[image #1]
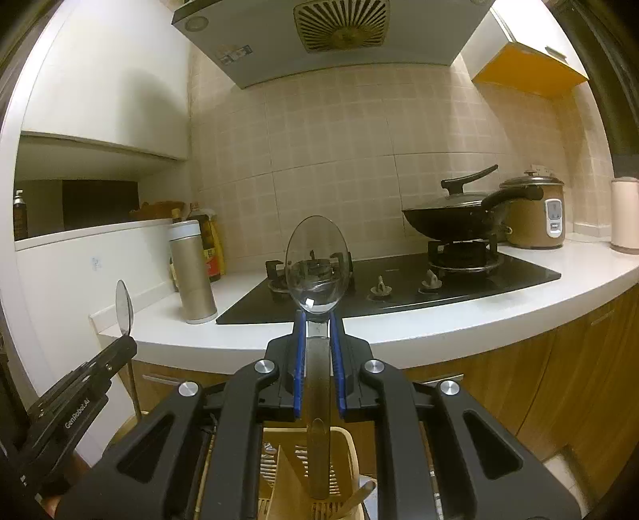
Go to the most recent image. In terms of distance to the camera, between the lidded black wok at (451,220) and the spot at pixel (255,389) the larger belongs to the lidded black wok at (451,220).
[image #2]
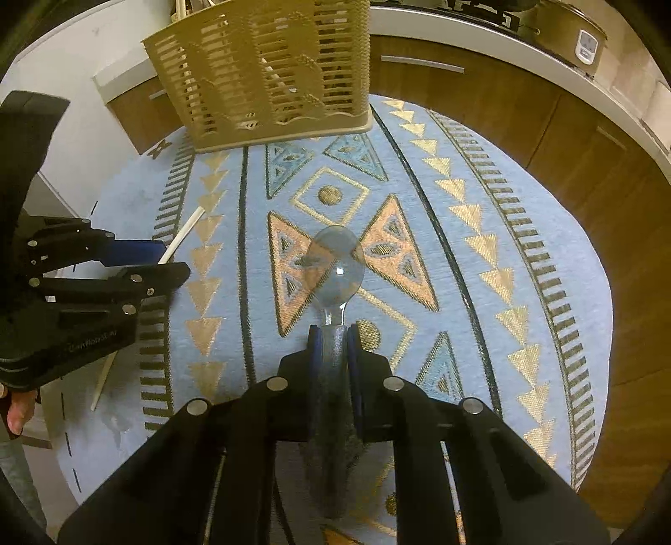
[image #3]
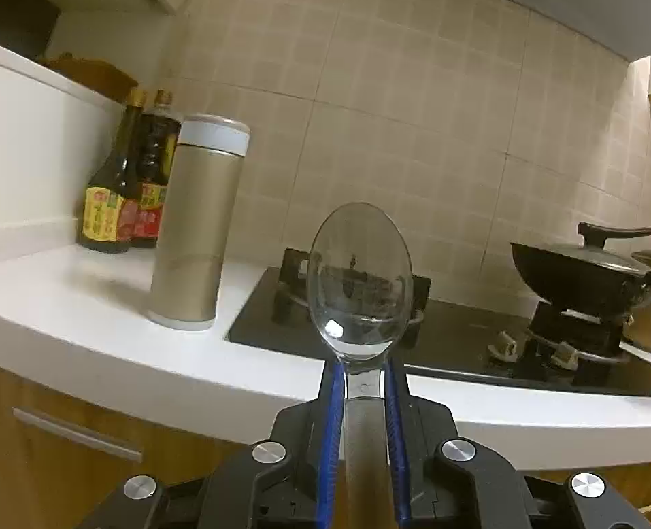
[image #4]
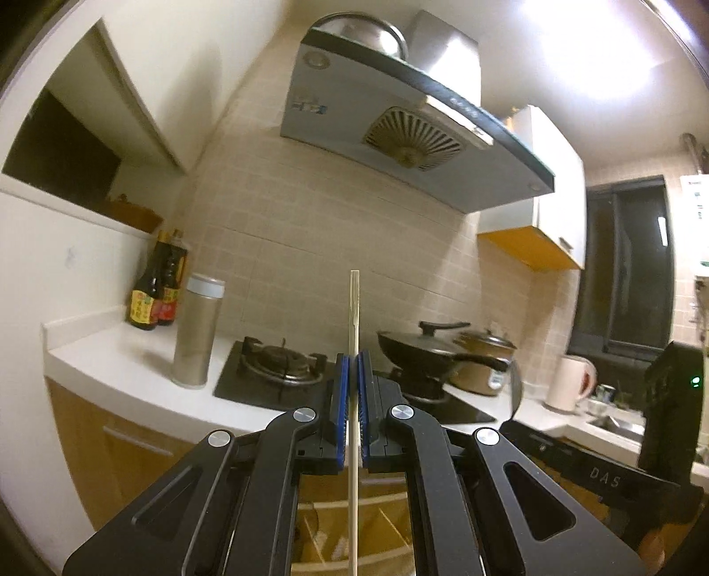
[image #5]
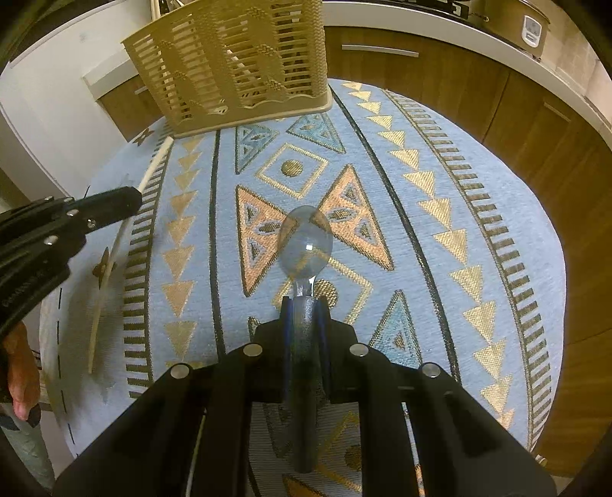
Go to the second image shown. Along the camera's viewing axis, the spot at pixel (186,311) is 0.15 metres out.
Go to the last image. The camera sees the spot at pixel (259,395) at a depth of 0.07 metres.
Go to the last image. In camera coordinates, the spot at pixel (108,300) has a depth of 0.15 metres.
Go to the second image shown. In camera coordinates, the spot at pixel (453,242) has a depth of 0.16 metres.
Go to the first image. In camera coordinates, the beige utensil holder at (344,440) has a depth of 0.13 metres.
